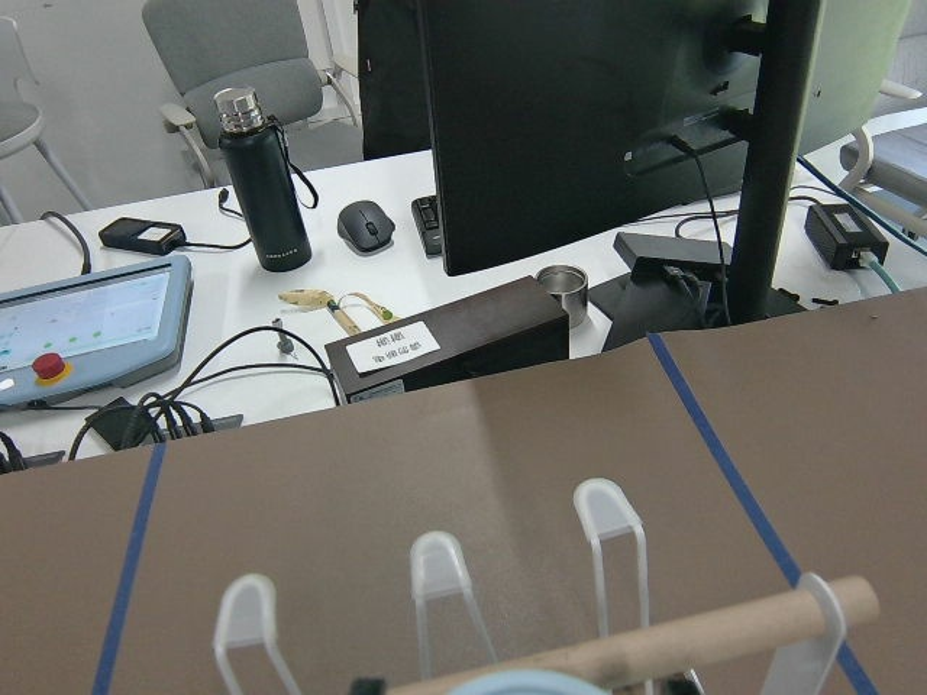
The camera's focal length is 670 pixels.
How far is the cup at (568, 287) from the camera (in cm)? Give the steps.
Actual span ≈ 6.3 cm
Edges: (553, 265), (585, 313)
Span in pixels = √((585 - 553)² + (313 - 265)²) = 58 px
Distance = focal length × actual span / span in pixels = 670 × 6.3 / 58 = 72.8 cm
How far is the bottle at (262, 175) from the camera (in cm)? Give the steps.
Actual span ≈ 23.0 cm
Edges: (232, 88), (295, 269)
Span in pixels = √((295 - 232)² + (269 - 88)²) = 192 px
Distance = focal length × actual span / span in pixels = 670 × 23.0 / 192 = 80.3 cm
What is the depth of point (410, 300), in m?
0.805
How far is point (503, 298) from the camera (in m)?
0.677
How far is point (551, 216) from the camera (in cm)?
59.2
